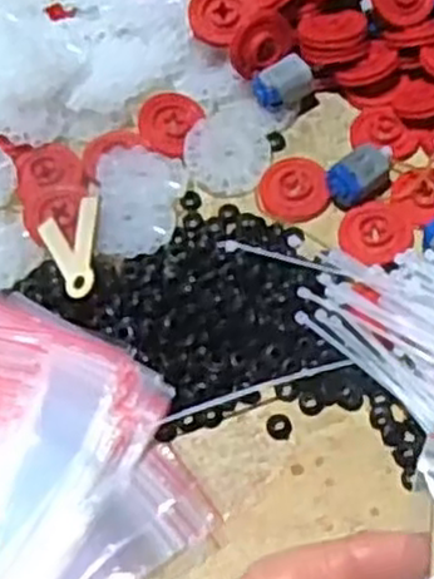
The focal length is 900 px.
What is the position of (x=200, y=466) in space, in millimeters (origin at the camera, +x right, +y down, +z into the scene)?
(-7, 70, 352)

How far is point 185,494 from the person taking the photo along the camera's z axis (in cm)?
34.6

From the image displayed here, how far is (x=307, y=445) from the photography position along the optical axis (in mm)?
351

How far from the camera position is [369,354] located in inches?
13.87

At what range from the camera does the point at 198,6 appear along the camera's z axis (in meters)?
0.44

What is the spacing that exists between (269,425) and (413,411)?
5.8 centimetres

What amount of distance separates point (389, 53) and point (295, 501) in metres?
0.22

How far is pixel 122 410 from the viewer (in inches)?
13.91

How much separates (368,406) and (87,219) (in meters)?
0.14

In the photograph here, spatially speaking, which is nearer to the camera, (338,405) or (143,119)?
(338,405)

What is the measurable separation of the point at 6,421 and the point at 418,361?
0.535ft

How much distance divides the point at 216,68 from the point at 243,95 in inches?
0.78

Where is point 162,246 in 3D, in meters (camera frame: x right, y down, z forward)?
(-0.024, -0.019, 0.402)

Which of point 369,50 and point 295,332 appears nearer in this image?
point 295,332

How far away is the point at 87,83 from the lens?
0.45 m

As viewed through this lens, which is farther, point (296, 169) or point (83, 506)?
point (296, 169)

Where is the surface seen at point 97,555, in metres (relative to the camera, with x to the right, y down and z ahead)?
(-0.045, 0.100, 0.333)

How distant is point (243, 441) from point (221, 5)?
0.21 meters

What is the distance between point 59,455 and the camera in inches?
13.80

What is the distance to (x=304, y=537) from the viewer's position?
0.33 metres

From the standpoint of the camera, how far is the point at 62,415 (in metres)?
0.35
